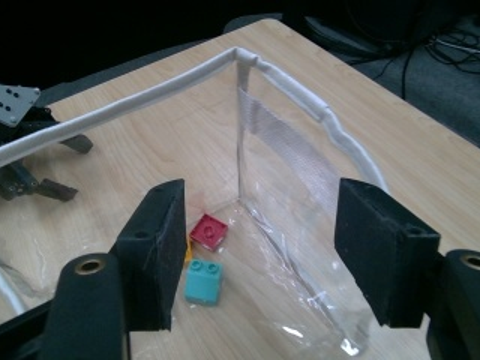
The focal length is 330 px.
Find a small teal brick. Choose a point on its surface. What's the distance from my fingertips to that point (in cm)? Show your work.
Where the fingertips would meet: at (259, 205), depth ≈ 11.2 cm
Small teal brick: at (201, 281), depth ≈ 31.2 cm
Forward = object depth - fingertip depth = 31.2 - 11.2 = 20.0 cm
Right of the fingertips ≈ -3.9 cm
Down from the fingertips ≈ 8.8 cm
Straight-line distance = √(forward² + right² + down²) = √(20.0² + (-3.9)² + 8.8²) = 22.2 cm
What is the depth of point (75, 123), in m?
0.183
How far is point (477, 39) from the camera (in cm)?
174.4
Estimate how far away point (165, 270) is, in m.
0.076
